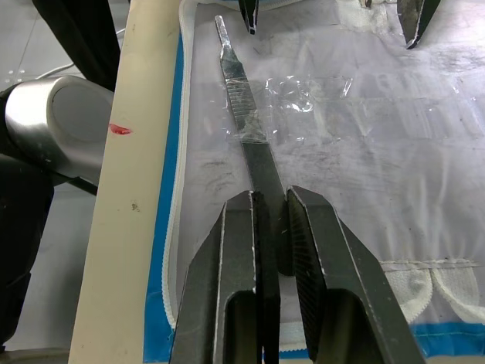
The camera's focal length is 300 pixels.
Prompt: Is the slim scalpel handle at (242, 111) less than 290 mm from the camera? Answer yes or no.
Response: yes

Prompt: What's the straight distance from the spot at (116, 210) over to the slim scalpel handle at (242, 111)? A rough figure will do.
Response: around 64 mm

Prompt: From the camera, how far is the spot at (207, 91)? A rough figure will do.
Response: around 131 mm

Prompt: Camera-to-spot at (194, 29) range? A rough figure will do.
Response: around 147 mm

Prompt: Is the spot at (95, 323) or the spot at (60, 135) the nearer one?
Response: the spot at (95, 323)

